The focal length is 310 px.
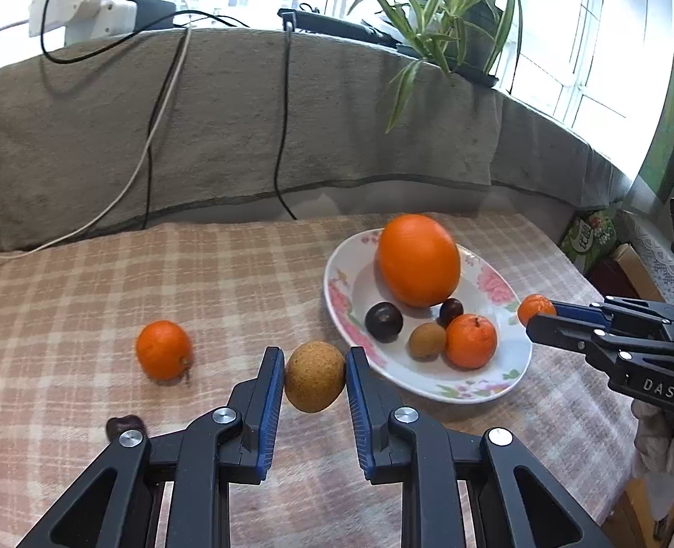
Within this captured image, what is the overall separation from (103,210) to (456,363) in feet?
1.171

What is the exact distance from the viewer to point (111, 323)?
0.607 ft

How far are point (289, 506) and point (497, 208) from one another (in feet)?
1.769

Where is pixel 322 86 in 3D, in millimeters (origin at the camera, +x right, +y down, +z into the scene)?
(-11, -184, 266)

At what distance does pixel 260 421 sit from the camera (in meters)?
0.075

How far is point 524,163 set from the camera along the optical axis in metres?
0.443

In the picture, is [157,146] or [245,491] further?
[157,146]

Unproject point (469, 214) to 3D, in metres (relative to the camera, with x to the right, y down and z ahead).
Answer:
(0.203, -0.091, 0.442)

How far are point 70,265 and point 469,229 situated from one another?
473 mm

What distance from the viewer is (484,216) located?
452 mm

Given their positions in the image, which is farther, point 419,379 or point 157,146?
point 157,146

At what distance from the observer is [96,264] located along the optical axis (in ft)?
0.724

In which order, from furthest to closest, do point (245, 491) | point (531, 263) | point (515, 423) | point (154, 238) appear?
1. point (531, 263)
2. point (154, 238)
3. point (515, 423)
4. point (245, 491)

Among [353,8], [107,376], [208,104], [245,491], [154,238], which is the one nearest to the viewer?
[245,491]

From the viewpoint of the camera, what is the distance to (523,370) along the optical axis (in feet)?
0.623

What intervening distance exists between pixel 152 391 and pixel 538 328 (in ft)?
0.790

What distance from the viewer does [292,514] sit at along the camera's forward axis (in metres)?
0.126

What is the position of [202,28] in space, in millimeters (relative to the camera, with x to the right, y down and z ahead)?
(-111, -212, 187)

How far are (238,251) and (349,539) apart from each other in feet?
0.801

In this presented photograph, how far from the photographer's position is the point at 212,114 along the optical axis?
244 mm

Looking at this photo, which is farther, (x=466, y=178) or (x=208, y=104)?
(x=466, y=178)

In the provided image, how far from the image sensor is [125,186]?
0.250 metres

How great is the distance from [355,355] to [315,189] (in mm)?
273
